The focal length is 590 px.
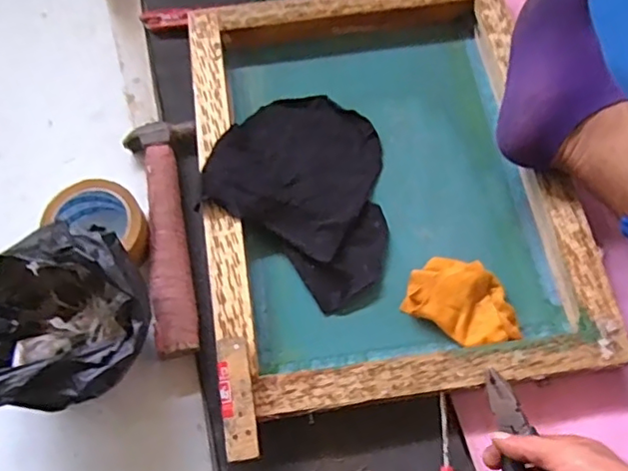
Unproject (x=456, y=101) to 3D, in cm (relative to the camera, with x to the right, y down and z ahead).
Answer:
(16.5, -15.5, 68.0)

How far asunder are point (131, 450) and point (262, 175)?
0.966ft

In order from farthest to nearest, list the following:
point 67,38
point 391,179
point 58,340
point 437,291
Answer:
point 67,38 > point 391,179 > point 437,291 > point 58,340

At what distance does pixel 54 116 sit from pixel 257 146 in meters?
0.238

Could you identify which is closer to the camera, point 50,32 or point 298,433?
point 298,433

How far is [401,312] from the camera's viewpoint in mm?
584

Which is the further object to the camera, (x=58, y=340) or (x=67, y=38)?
(x=67, y=38)

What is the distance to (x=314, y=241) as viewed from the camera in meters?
0.596

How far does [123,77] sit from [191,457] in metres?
0.432

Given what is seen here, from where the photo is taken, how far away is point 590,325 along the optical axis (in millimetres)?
545

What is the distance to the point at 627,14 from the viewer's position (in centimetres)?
68.0

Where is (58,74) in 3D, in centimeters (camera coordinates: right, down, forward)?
(-29.8, -18.8, 68.6)

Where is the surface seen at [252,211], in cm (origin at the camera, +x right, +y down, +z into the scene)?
(-6.2, -2.5, 59.2)

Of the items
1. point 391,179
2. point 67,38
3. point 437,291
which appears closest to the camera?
point 437,291

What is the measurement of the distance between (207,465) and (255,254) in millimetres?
202

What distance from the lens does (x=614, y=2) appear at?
2.239 feet

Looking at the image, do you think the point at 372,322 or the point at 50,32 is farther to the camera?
the point at 50,32

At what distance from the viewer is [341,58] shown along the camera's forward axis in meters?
0.698

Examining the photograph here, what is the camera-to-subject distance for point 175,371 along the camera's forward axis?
565 mm

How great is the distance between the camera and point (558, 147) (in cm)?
56.9

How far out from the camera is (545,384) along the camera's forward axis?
550 mm

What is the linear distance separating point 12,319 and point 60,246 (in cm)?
9.6

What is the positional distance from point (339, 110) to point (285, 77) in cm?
7.7
